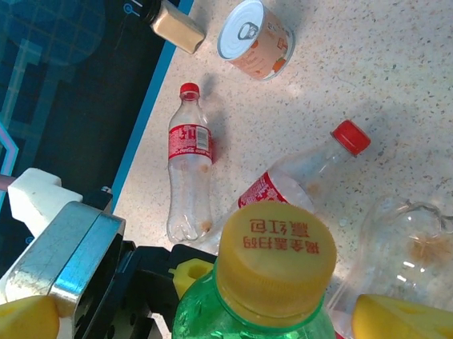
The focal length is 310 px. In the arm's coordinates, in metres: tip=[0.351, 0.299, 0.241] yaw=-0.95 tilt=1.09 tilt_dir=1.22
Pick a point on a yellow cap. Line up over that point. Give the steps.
Yellow cap: pixel (277, 251)
Spot straight below the gripper: (424, 309)
Gap right in the image ~ 0.031 m (measured parallel to the ground, though from here the point appears left of the landing spot)
Gap up in the image ~ 0.012 m
Image right, in the arm's axes = (cos(yaw), sin(yaw)) = (cos(-0.95), sin(-0.95)) = (0.582, -0.813)
Image up, in the arm's axes = (-sin(yaw), cos(yaw)) = (0.813, 0.582)
Move = gap right * image right + gap up * image up = 0.031 * (0.582, -0.813) + 0.012 * (0.813, 0.582) = (0.028, -0.018) m
Goal = tip + move = (0.351, 0.299) + (0.028, -0.018) = (0.379, 0.281) m
Length of the move = sqrt(0.028**2 + (-0.018)**2) = 0.033 m
Lined up already (within 0.02 m)? 0.033 >= 0.02, so no
